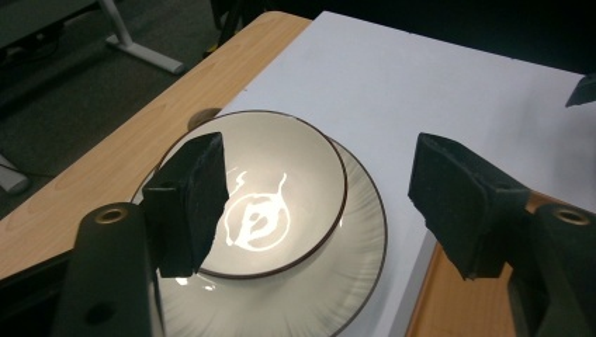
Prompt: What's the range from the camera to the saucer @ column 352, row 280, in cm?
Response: 19.6 centimeters

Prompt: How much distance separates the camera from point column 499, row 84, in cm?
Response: 33.6 centimeters

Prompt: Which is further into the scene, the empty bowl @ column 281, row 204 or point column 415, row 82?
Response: point column 415, row 82

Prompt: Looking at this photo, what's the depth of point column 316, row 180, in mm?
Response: 245 millimeters

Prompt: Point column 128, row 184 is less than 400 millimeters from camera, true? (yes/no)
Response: yes

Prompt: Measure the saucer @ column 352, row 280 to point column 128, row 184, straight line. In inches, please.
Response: 8.7 inches

